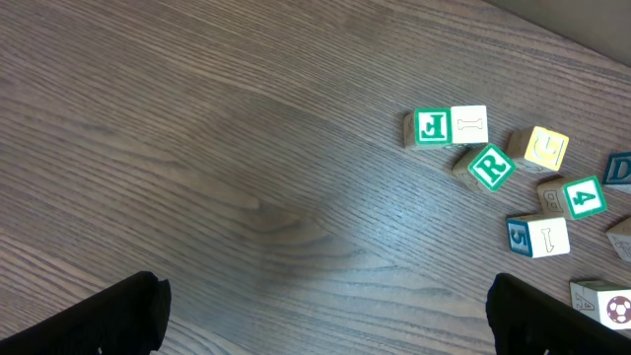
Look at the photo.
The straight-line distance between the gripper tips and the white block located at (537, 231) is 240 millimeters.
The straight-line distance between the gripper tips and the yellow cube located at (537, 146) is 251 millimeters.
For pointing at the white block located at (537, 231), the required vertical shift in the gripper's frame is down.
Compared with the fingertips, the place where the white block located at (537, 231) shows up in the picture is higher.
